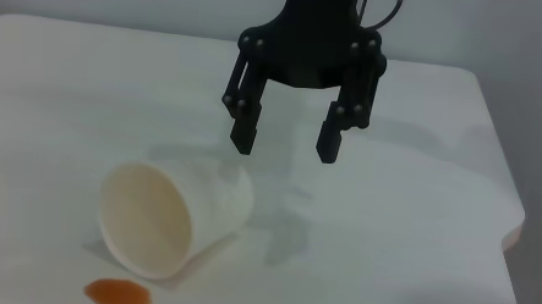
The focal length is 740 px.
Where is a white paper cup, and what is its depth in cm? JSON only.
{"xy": [171, 216], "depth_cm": 46.1}
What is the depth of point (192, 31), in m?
0.927
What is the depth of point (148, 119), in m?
0.674
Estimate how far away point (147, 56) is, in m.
0.844
